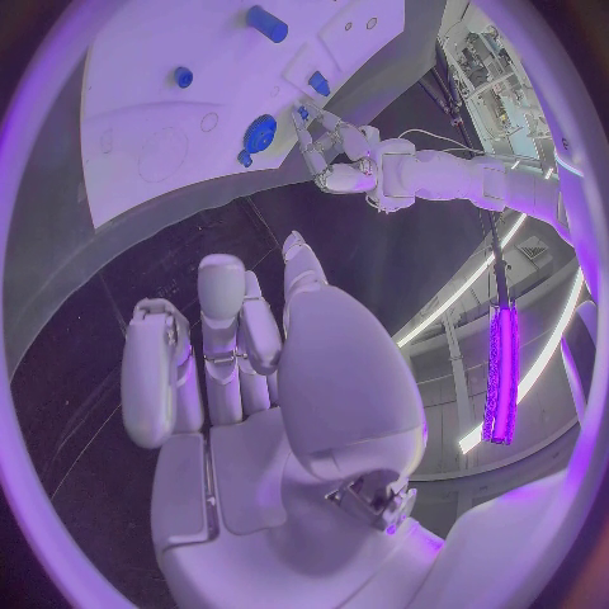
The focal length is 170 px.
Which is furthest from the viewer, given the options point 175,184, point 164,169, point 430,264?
point 430,264

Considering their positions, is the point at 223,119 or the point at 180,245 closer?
the point at 223,119

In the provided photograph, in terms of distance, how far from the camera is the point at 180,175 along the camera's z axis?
0.181m

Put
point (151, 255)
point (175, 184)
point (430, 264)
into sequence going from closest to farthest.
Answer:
point (175, 184)
point (151, 255)
point (430, 264)

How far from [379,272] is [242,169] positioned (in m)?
0.888

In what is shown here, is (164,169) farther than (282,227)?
No

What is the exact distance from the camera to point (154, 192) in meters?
0.162

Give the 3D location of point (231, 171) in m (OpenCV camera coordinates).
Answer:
(-0.123, -0.196, 0.268)

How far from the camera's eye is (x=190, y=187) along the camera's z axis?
217mm

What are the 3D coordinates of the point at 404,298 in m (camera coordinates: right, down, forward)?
(0.699, -0.028, 1.007)

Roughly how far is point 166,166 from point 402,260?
1062mm

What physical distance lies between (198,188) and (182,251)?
0.545 m

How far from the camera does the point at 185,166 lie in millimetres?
176

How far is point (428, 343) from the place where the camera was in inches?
94.98

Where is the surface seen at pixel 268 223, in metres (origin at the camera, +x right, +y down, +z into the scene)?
(-0.176, -0.380, 0.964)

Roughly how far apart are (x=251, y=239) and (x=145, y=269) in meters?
0.558

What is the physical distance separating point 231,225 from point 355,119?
27.47 inches

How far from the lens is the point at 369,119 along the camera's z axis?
0.484 m

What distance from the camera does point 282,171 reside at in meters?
0.434

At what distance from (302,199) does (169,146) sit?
795mm

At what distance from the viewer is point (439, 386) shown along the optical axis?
1.987 metres

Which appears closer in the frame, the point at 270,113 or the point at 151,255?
the point at 270,113

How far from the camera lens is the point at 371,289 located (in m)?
1.007
